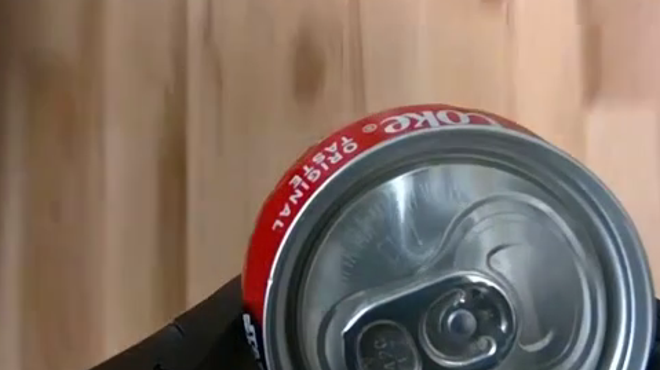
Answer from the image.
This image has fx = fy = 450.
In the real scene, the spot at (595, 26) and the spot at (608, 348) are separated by 254 mm, point to point.
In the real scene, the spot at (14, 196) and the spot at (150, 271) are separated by 83 mm, point to point.
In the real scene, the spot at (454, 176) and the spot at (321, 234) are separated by 21 mm, point to point.
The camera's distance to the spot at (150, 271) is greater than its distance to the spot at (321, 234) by 170 mm.
